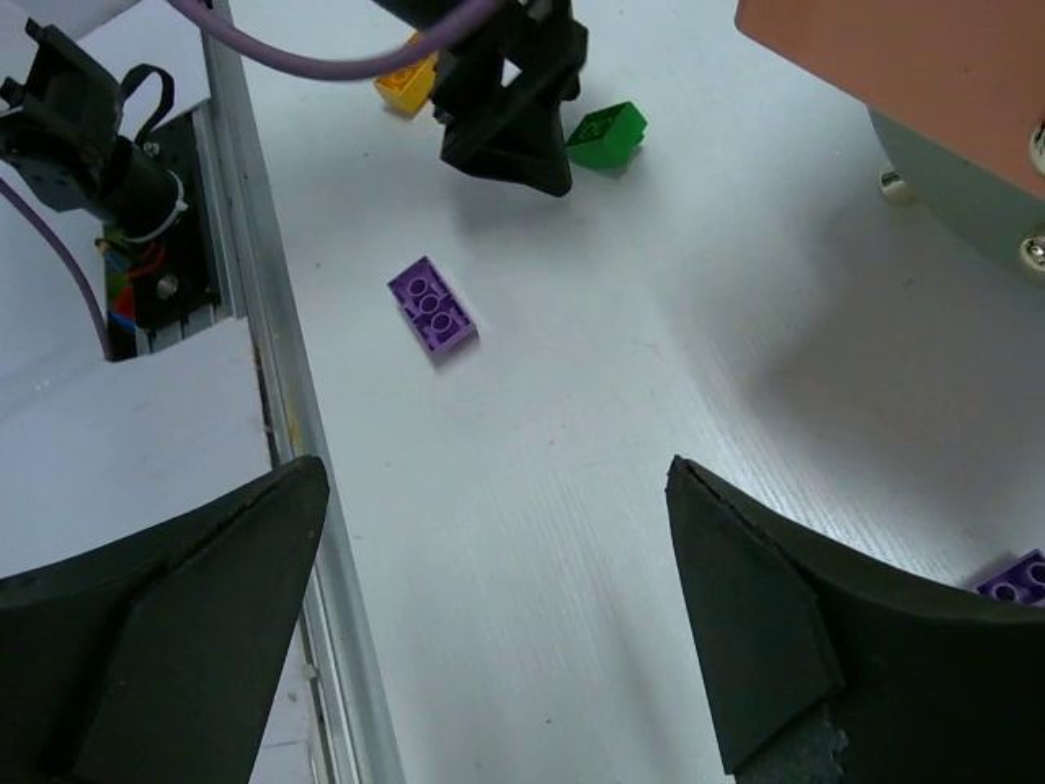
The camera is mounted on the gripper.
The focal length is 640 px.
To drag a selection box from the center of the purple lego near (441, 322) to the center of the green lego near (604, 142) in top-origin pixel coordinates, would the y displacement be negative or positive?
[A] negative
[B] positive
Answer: A
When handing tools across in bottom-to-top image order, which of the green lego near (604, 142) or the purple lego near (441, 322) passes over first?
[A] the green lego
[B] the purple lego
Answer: B
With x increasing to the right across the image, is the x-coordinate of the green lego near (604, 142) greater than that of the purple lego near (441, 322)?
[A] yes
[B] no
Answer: A
